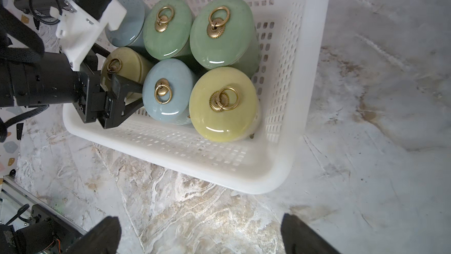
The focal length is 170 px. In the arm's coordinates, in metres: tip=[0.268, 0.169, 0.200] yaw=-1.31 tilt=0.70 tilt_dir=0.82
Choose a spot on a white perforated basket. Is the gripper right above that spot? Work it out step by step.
White perforated basket: at (248, 166)
Going straight down, the gripper lands at: (236, 191)
Gap right in the image ≈ 0.008 m
Gap up in the image ≈ 0.021 m
Image right, in the arm's axes = (cos(yaw), sin(yaw)) = (cos(-1.31), sin(-1.31)) = (0.258, -0.966)
Image up, in the arm's axes = (-sin(yaw), cos(yaw)) = (0.966, 0.258)
Move = gap right * image right + gap up * image up = 0.008 * (0.258, -0.966) + 0.021 * (0.966, 0.258) = (0.022, -0.002) m
Target = tip + move = (0.268, 0.169) + (0.022, -0.002) = (0.290, 0.167) m
Distance to move = sqrt(0.022^2 + (-0.002)^2) = 0.022 m
Lined up (within 0.02 m)? 0.022 >= 0.02, so no
